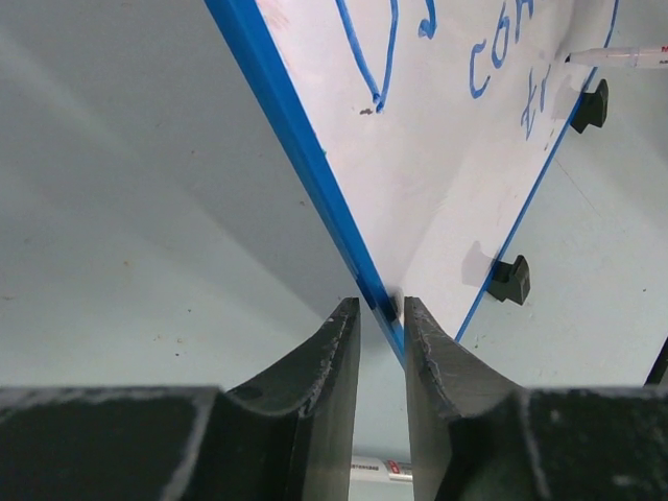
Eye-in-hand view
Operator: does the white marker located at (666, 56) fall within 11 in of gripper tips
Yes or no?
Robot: Yes
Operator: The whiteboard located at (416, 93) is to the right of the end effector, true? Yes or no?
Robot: Yes
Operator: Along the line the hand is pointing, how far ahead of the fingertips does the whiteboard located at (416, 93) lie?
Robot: 3.2 cm
